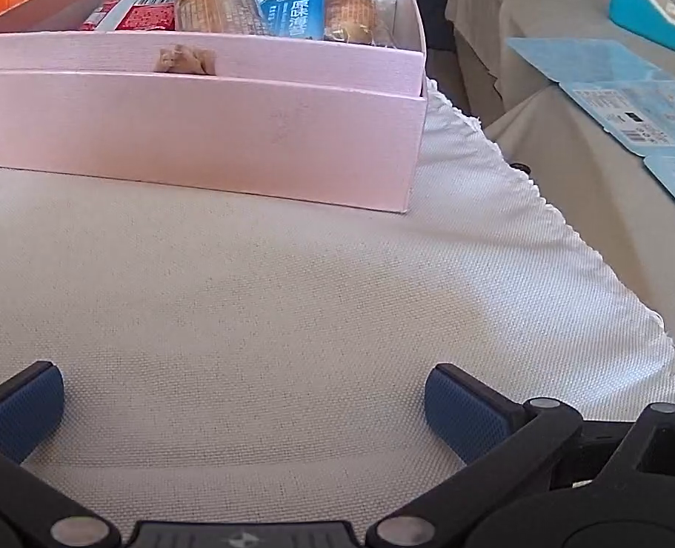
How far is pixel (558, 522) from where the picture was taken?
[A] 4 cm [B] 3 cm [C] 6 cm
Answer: [C]
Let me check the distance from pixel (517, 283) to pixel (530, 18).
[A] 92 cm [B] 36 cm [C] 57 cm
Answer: [A]
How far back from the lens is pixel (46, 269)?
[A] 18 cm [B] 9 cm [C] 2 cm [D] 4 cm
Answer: [A]
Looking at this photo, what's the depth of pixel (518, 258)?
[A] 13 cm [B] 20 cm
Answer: [B]
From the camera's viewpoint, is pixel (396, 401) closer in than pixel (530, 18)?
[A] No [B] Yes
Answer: [B]
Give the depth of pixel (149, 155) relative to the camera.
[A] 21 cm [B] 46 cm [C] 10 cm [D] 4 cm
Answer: [A]
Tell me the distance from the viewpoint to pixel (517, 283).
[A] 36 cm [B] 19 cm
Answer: [B]
